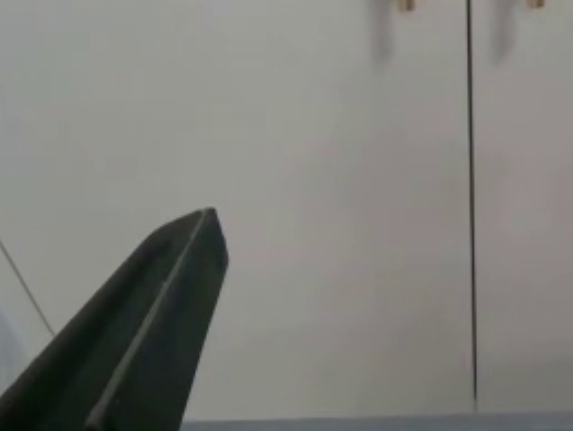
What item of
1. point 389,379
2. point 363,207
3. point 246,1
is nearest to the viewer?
point 246,1

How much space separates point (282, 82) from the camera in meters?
0.476

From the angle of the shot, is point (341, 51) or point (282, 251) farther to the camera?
point (282, 251)

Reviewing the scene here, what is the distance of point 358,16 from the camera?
44.0 cm

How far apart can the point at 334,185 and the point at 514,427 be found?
39.6cm

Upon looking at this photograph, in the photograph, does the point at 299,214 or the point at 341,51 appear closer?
the point at 341,51

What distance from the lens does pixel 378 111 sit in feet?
1.569

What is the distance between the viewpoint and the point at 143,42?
0.476 meters

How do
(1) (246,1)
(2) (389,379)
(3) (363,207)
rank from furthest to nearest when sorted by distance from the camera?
(2) (389,379) > (3) (363,207) > (1) (246,1)

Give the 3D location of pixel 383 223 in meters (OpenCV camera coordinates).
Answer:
(0.072, 0.006, 0.535)

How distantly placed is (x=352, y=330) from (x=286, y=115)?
20.9cm

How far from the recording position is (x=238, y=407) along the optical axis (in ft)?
2.256

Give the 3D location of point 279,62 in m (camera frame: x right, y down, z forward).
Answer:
(-0.002, -0.095, 0.468)

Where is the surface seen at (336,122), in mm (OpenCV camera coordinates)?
(35, -62, 488)

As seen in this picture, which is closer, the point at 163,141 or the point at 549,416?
the point at 163,141

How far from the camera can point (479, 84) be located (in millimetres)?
453

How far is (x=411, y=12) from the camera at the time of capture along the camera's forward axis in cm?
43.2

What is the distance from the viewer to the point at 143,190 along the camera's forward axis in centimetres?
54.8

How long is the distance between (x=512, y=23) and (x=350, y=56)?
0.337ft

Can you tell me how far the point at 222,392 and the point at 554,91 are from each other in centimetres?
40.8

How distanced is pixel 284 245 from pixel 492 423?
0.350 metres

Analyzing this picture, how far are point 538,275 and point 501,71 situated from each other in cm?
18.2

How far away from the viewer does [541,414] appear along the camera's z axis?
28.04 inches
